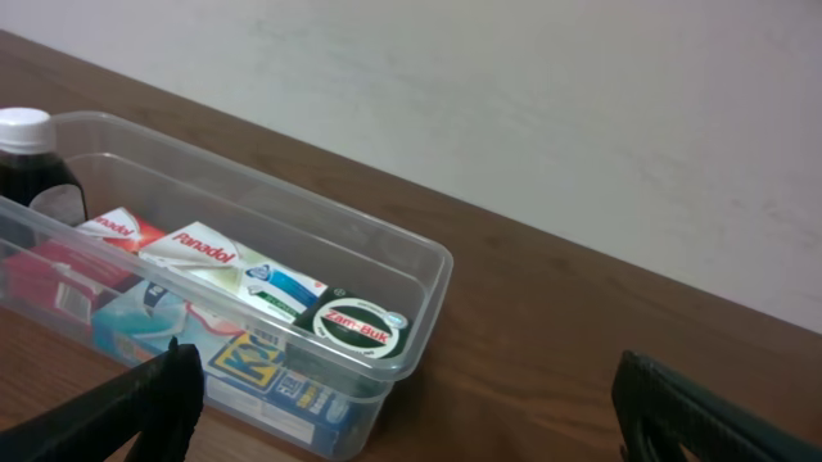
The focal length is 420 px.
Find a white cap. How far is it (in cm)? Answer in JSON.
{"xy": [27, 127], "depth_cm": 26.6}
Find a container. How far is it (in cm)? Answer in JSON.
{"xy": [144, 172], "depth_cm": 35.0}
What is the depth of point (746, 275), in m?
0.550
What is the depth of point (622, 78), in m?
0.496
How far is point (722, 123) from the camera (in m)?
0.487
